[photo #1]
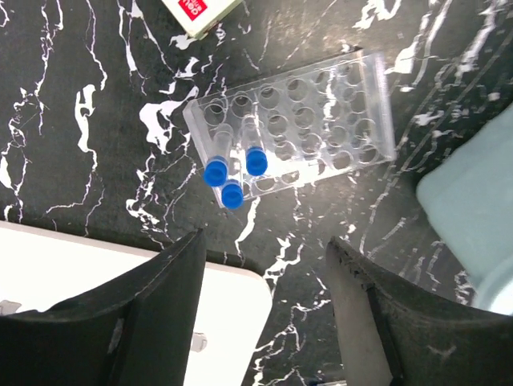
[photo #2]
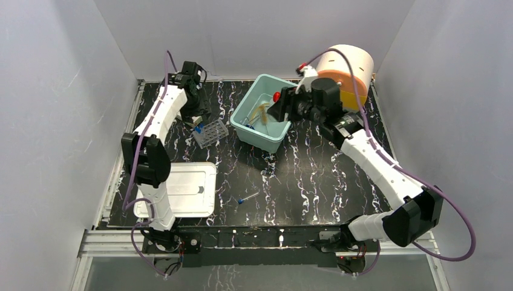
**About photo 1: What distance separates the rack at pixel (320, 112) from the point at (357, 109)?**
2.7 cm

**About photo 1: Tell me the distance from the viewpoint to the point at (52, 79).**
24.8 cm

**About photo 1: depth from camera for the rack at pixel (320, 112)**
25.2 cm

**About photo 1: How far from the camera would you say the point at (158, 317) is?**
8.9 cm

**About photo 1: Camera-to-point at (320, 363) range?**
38.9 cm

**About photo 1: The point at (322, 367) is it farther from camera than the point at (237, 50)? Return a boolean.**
true

